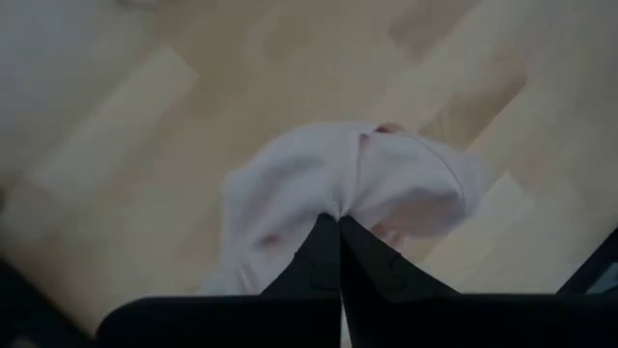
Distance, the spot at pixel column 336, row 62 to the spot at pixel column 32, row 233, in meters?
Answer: It comes to 0.303 m.
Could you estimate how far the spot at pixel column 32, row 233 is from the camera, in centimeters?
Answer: 26.5 cm.
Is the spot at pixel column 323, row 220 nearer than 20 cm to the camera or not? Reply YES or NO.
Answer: YES.
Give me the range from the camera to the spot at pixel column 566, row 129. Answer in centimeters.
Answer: 29.4 cm from the camera.
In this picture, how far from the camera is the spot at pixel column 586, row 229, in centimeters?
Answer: About 29.8 cm from the camera.
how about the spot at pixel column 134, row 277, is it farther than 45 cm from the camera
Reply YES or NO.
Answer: NO.
